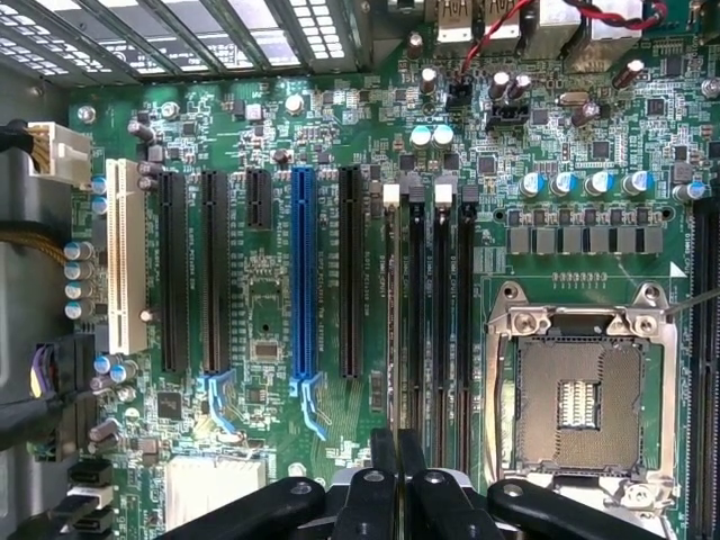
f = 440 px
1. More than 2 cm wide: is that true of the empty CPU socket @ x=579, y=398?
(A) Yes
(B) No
(A)
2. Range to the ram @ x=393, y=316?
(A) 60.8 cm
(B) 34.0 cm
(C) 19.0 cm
(C)
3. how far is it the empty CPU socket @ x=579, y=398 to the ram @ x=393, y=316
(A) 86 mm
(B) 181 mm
(A)
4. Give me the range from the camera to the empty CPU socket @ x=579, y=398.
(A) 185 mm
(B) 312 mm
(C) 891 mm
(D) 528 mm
(A)
